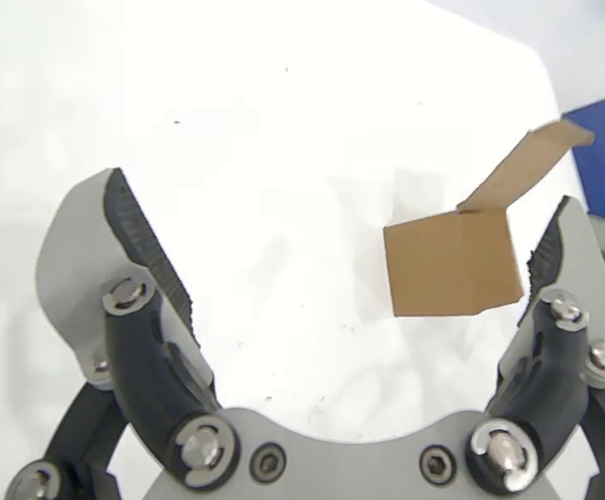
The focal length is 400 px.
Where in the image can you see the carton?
(452, 265)

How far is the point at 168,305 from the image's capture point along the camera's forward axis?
86mm

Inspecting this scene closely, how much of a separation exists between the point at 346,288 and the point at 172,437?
26.6cm

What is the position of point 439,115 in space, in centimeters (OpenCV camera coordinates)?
(16.0, -15.6, 44.1)

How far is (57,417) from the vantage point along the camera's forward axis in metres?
0.21

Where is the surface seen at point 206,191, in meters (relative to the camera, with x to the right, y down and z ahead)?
(-0.063, -0.039, 0.271)

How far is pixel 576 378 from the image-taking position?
7.0 cm

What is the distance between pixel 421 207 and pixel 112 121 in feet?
0.94

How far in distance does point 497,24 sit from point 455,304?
8.118ft

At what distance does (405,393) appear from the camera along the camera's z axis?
35.3 cm

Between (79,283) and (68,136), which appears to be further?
(68,136)

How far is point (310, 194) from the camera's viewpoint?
0.32 metres

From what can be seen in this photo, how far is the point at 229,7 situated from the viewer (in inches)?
11.64

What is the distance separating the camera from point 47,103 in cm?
22.2

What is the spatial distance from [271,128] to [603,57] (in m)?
4.50

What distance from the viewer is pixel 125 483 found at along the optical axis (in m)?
0.23

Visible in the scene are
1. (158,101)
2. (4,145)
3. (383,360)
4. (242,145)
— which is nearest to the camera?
(4,145)

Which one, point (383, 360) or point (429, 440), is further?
point (383, 360)
